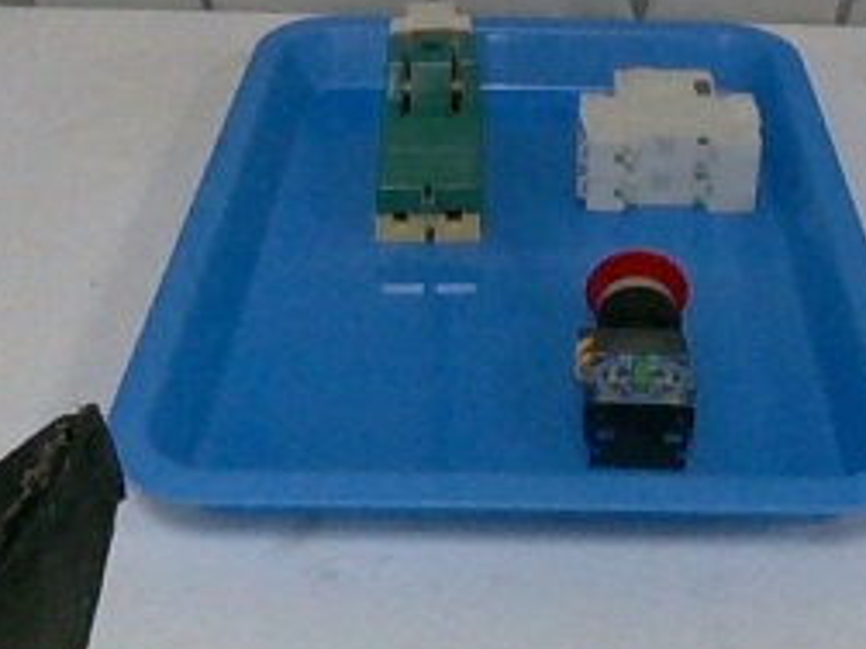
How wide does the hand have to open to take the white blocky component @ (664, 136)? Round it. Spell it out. eight centimetres
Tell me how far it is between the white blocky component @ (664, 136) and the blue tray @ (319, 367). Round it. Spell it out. seventeen centimetres
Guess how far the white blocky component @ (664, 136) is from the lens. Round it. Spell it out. fifty-eight centimetres
